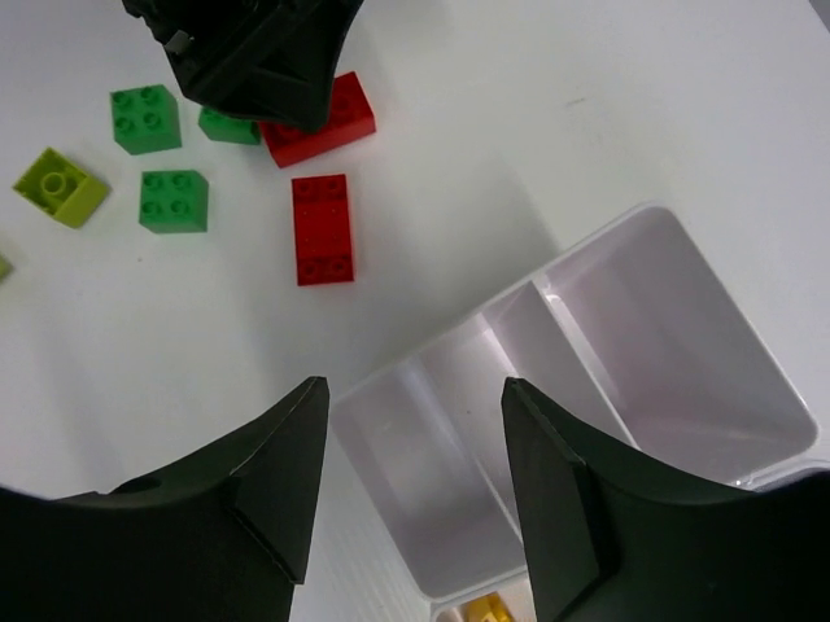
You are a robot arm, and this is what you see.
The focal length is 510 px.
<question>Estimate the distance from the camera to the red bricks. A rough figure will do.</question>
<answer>11 inches</answer>
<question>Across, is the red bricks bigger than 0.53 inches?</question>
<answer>yes</answer>
